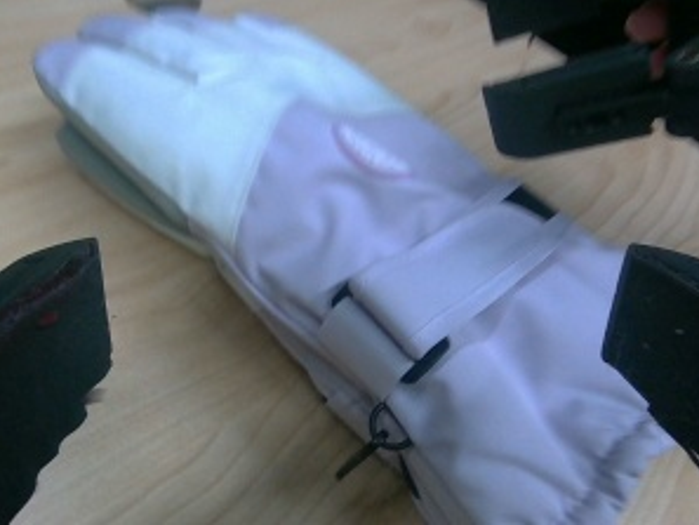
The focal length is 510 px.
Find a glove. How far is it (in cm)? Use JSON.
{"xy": [427, 288], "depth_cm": 13.2}
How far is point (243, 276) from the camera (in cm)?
15.6
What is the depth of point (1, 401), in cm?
6.0
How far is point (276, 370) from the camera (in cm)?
18.8
